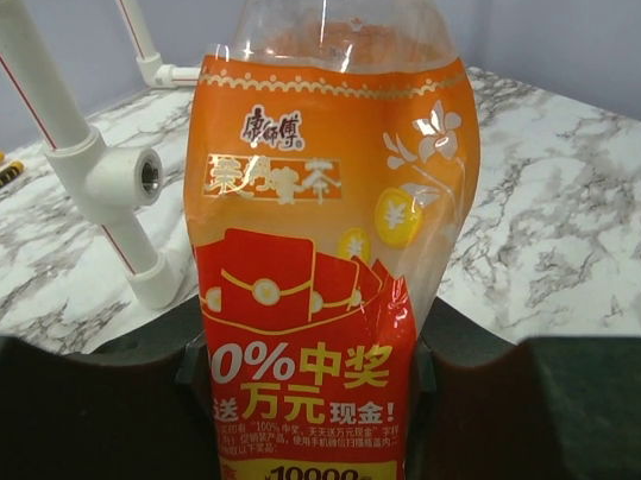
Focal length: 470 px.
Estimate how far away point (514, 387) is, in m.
0.04
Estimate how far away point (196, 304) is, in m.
0.10
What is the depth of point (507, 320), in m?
0.38
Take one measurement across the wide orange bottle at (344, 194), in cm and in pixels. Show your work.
Actual span: about 5.2 cm
Opposite edges: (184, 194), (473, 194)
Span in pixels = 473 - 184 = 289 px
